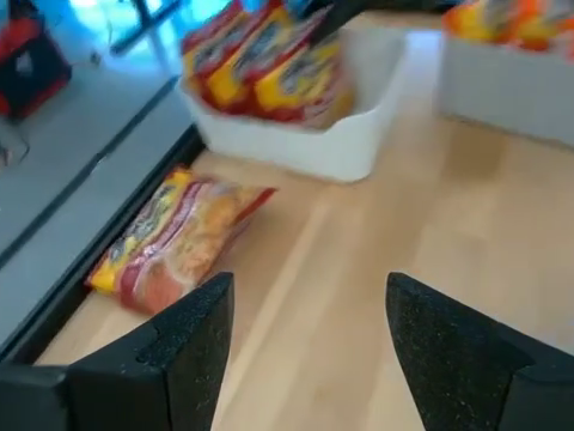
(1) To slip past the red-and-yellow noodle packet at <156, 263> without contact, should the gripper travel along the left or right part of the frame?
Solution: Right
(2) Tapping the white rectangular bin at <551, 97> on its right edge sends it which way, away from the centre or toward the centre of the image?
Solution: Toward the centre
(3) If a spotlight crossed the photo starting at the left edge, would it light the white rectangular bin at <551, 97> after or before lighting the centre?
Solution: After
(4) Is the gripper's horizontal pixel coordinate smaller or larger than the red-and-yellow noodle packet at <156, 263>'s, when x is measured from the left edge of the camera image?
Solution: Larger
